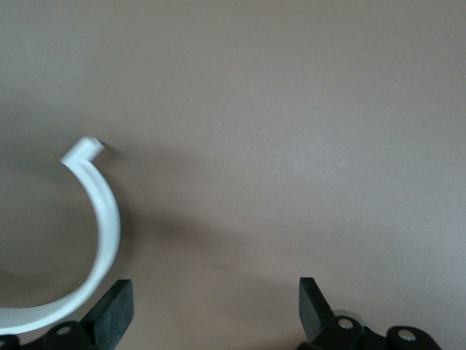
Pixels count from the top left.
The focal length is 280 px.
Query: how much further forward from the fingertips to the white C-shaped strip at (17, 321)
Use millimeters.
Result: 60 mm
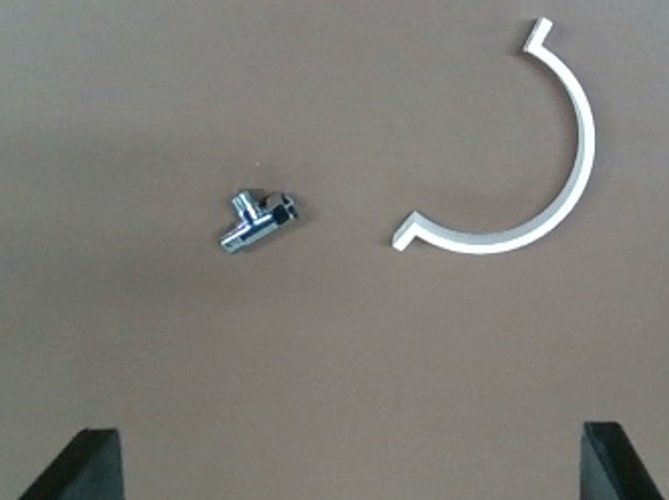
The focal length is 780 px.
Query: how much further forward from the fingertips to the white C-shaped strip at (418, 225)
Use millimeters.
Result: 407 mm
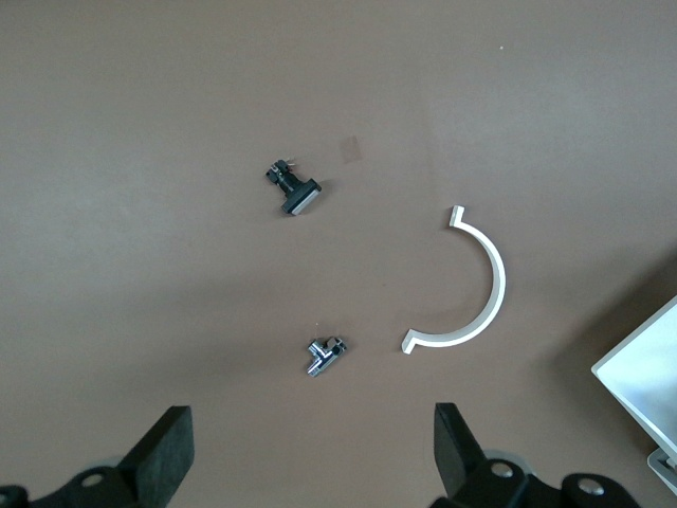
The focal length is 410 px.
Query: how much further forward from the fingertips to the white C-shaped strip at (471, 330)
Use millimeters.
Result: 353 mm
